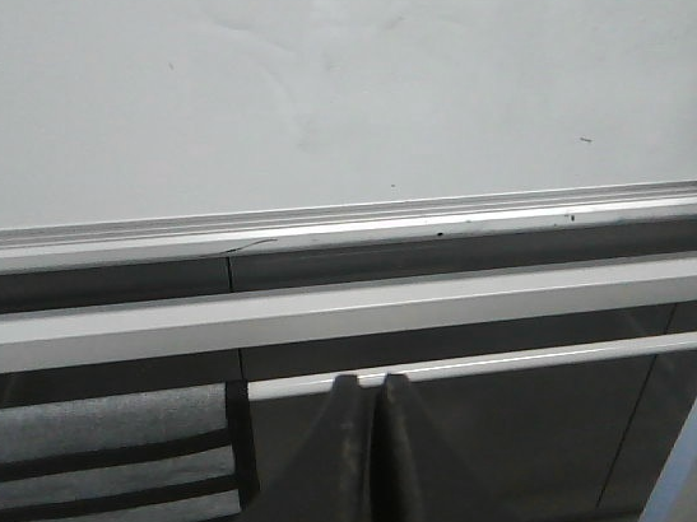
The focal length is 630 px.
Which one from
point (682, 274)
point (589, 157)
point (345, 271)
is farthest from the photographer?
point (682, 274)

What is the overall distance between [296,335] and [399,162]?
10.0 centimetres

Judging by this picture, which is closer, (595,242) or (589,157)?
(589,157)

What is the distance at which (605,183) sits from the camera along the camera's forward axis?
28.6 cm

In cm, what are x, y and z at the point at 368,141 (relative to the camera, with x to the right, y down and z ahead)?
(0.8, -4.9, 25.5)

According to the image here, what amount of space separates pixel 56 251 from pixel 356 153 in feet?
0.415

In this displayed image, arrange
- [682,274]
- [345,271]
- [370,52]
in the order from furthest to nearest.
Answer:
[682,274], [345,271], [370,52]

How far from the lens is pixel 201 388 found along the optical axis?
0.322 metres

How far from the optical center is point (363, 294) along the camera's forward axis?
305 mm

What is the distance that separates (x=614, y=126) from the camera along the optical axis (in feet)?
0.877

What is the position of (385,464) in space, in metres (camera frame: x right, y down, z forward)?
(0.006, 0.030, 0.095)

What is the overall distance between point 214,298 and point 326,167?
87 millimetres

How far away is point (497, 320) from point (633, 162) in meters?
0.107

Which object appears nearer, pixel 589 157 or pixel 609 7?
pixel 609 7

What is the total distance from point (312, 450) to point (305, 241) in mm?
192

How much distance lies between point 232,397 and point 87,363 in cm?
7.3

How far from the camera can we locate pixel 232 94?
0.770 ft

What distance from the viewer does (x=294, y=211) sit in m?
0.270

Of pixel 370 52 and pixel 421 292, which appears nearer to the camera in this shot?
pixel 370 52

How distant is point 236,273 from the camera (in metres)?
0.288

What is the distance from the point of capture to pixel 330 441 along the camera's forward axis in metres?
0.088

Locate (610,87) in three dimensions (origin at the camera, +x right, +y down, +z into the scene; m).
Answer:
(0.108, -0.072, 0.255)

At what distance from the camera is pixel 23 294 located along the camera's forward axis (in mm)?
279
